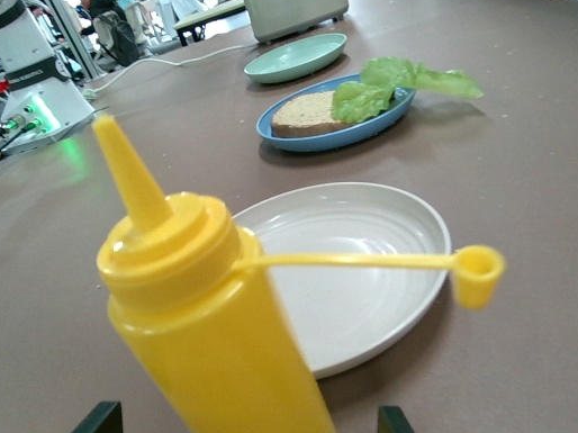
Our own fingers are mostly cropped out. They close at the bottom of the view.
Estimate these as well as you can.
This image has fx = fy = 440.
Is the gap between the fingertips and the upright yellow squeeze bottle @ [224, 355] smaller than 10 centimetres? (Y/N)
Y

